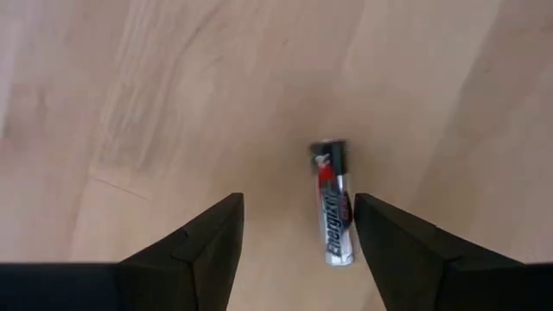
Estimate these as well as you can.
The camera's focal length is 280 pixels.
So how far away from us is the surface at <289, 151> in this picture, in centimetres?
about 11.7cm
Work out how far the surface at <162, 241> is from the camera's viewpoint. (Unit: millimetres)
about 66mm
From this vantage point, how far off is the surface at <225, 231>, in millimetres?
about 78mm
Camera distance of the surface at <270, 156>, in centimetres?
about 11.8cm
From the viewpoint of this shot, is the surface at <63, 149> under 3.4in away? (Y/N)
N
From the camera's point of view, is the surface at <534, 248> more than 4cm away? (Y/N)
Y
